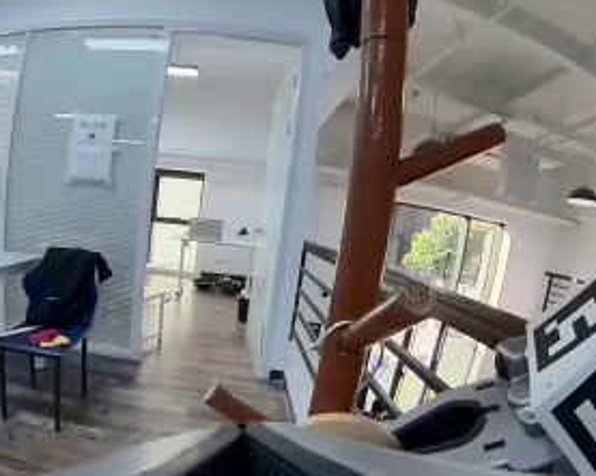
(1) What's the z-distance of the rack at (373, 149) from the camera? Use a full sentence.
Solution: The rack at (373, 149) appears at a camera distance of 8.3 inches.
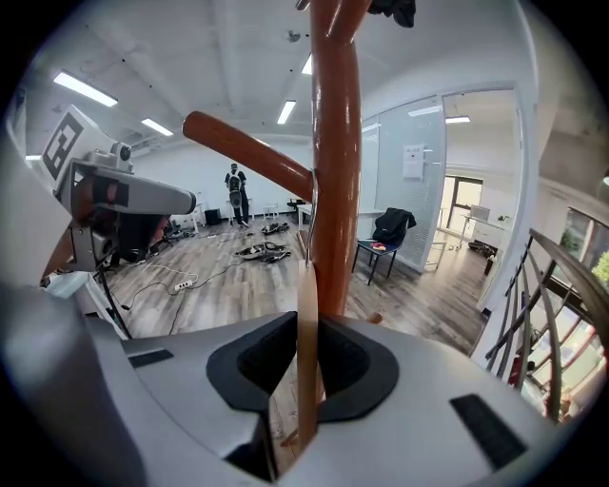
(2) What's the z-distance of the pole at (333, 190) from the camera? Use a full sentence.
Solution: The pole at (333, 190) appears at a camera distance of 3.5 inches.
